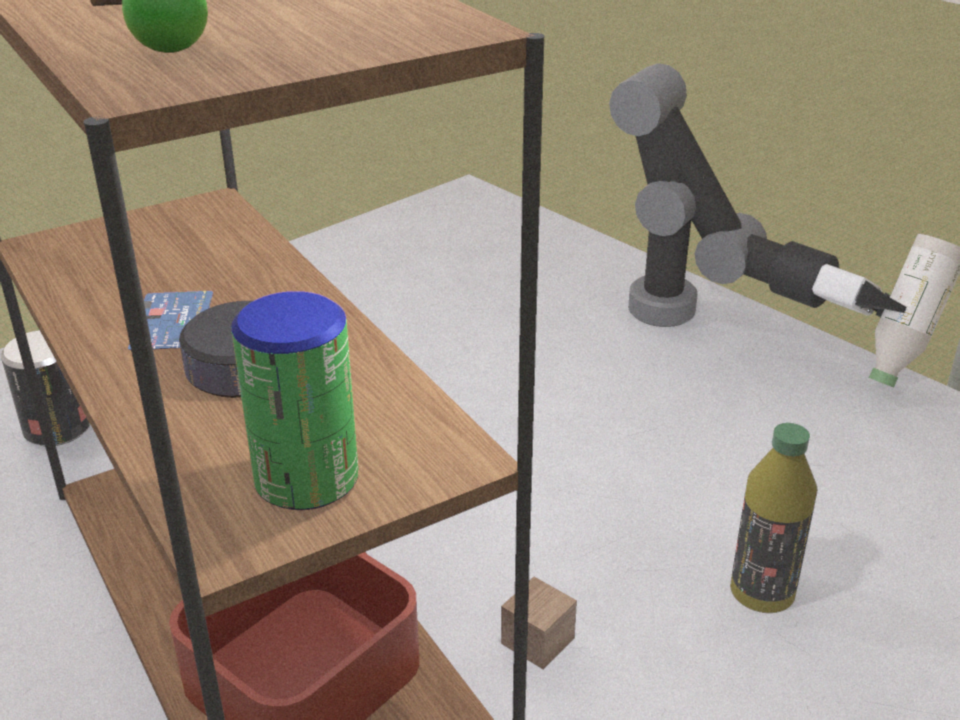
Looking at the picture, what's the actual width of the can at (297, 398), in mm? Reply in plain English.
The width of the can at (297, 398) is 63 mm.
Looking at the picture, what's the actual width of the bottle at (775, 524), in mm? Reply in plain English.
The width of the bottle at (775, 524) is 59 mm.
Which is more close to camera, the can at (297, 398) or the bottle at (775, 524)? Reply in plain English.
Of the bottle at (775, 524) and the can at (297, 398), the one nearer the lens is the can.
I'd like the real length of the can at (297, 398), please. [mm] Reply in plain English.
The real-world length of the can at (297, 398) comes to approximately 133 mm.
